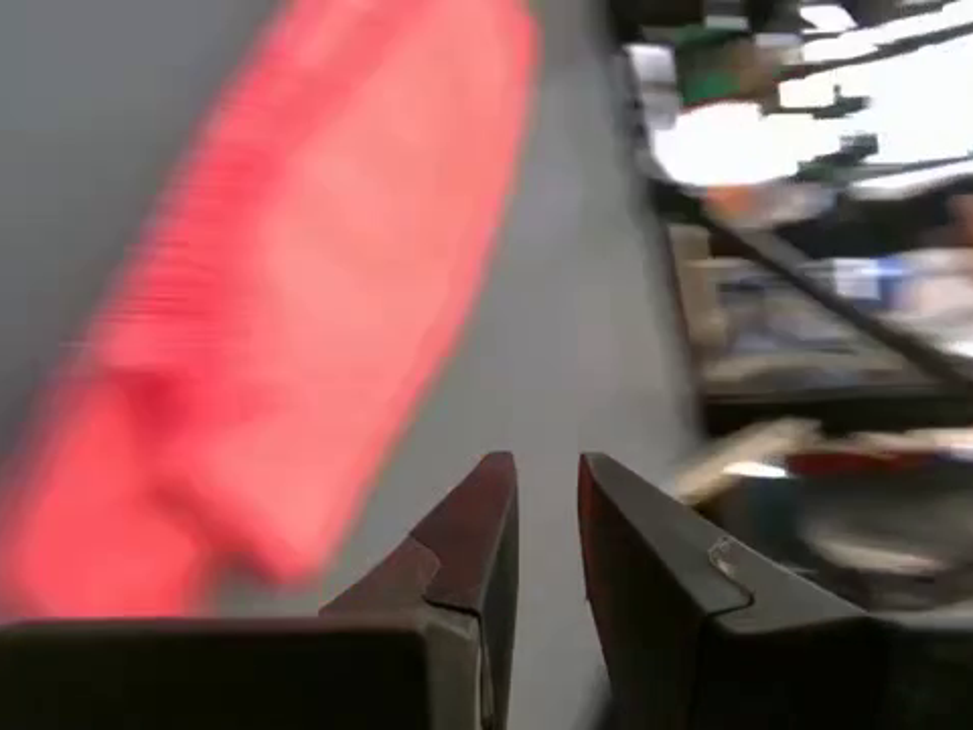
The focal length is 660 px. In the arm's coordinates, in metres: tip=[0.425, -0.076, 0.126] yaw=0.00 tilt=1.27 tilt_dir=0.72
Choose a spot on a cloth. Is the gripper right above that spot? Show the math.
Cloth: pixel (284, 242)
Where the gripper would land: (80, 518)
Offset right in the image ≈ 0.036 m
Offset up in the image ≈ 0.088 m
Image right, in the arm's axes = (cos(yaw), sin(yaw)) = (cos(0.00), sin(0.00)) = (1.000, 0.000)
Image up, in the arm's axes = (-sin(yaw), cos(yaw)) = (0.000, 1.000)
Move = offset right * image right + offset up * image up = 0.036 * (1.000, 0.000) + 0.088 * (0.000, 1.000) = (0.036, 0.088) m
Goal = tip + move = (0.425, -0.076) + (0.036, 0.088) = (0.461, 0.012) m
Distance to move = sqrt(0.036^2 + 0.088^2) = 0.095 m
Lined up (within 0.02 m)? 0.095 >= 0.02, so no
